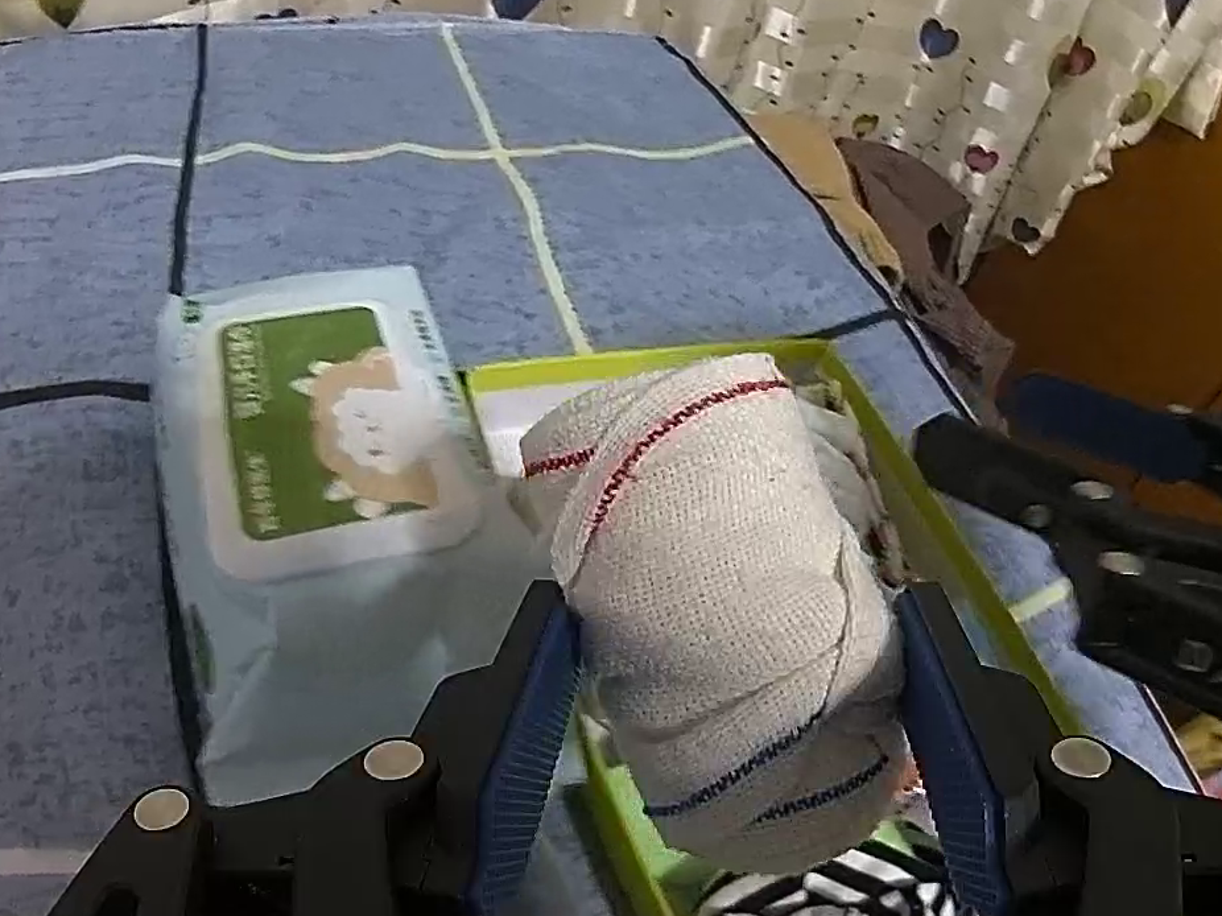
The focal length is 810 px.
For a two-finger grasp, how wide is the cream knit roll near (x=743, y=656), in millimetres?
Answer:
I'd say 43 mm.
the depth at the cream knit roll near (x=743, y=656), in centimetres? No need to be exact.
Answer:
Roughly 10 cm.
